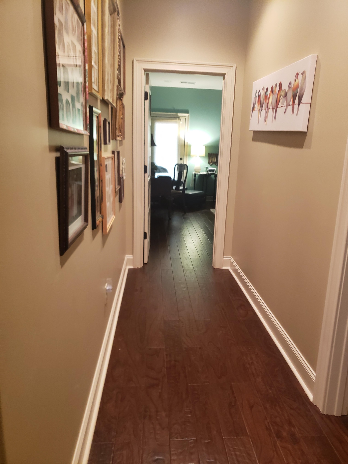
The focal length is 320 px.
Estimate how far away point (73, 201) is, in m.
1.083
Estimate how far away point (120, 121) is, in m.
2.500
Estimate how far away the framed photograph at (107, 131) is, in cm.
190.1
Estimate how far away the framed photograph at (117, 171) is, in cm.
236.7
